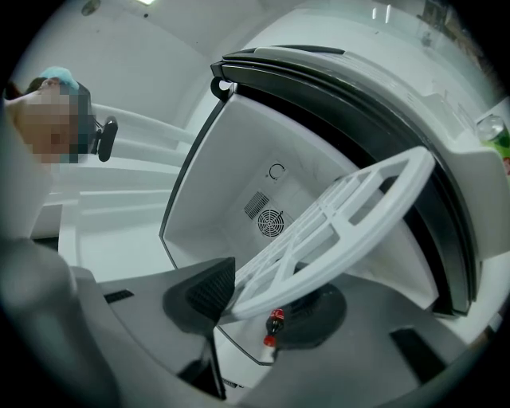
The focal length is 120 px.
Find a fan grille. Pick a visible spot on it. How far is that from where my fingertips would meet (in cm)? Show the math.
Where the fingertips would meet: pixel (248, 256), depth ≈ 10.7 cm
Fan grille: pixel (269, 218), depth ≈ 34.3 cm
Forward = object depth − fingertip depth = 34.3 − 10.7 = 23.6 cm
Right of the fingertips ≈ 4.6 cm
Down from the fingertips ≈ 0.0 cm
Total distance = √(forward² + right² + down²) = √(23.6² + 4.6² + 0.0²) = 24.0 cm
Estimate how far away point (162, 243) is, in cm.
28.1
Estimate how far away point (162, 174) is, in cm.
89.1
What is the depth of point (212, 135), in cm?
18.2
